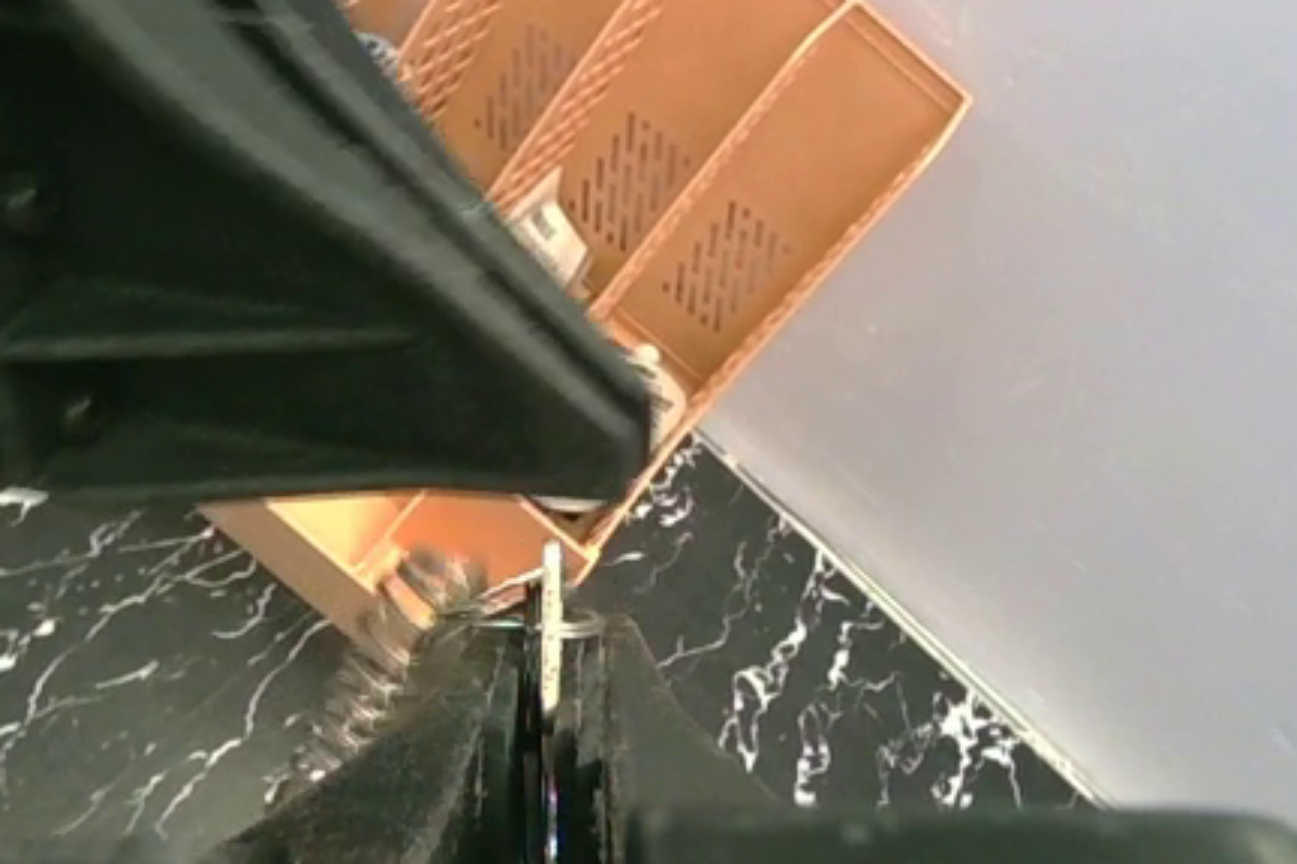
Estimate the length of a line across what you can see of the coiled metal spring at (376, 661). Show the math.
Real size ≈ 13.0 cm
Endpoints: (295, 771), (453, 560)
Size in the image = √((453 − 295)² + (771 − 560)²) = 264 px
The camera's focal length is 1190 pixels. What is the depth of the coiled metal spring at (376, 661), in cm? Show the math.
Depth = focal length × real size ÷ size in the image = 1190 × 13.0 ÷ 264 = 58.6 cm
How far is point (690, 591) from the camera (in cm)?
71.2
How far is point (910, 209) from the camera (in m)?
0.69
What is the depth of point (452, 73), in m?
0.70
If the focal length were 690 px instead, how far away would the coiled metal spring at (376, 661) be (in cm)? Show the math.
Depth = focal length × real size ÷ size in the image = 690 × 13.0 ÷ 264 = 34.0 cm
